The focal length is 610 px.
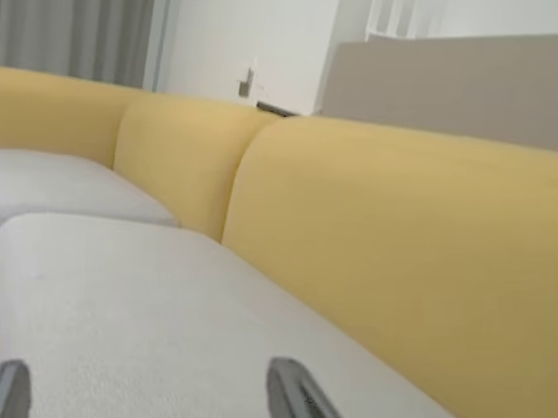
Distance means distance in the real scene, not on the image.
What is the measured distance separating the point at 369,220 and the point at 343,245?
0.252 ft

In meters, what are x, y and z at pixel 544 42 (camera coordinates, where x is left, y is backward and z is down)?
(-0.472, -1.302, -0.293)

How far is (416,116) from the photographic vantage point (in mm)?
1570

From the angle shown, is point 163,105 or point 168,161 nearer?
point 168,161

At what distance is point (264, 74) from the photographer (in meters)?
2.25

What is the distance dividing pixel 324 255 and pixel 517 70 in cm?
50.9

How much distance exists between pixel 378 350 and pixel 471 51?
28.65 inches

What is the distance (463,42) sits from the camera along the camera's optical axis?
1.49m

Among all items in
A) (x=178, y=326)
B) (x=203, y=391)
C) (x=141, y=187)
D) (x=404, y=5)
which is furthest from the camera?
(x=141, y=187)

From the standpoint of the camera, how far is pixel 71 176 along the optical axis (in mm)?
2009

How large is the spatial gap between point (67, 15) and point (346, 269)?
275.1 cm

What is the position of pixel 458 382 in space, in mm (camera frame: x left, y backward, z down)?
(-248, -881, 242)

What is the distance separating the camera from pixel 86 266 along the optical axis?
3.281 feet

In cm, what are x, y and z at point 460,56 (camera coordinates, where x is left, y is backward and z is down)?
(-37.2, -148.2, -31.4)

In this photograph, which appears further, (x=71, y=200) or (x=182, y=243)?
(x=71, y=200)

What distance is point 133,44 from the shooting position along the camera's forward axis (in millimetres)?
3535

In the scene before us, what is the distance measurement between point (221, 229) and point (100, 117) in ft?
3.89

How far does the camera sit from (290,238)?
4.440 feet

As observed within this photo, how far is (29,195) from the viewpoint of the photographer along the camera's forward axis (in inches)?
63.06

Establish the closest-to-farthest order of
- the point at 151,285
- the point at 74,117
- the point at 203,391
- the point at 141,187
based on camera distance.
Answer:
the point at 203,391
the point at 151,285
the point at 141,187
the point at 74,117

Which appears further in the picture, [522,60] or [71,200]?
[71,200]

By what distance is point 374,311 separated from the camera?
1.07 meters

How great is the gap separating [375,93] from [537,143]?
53.2cm
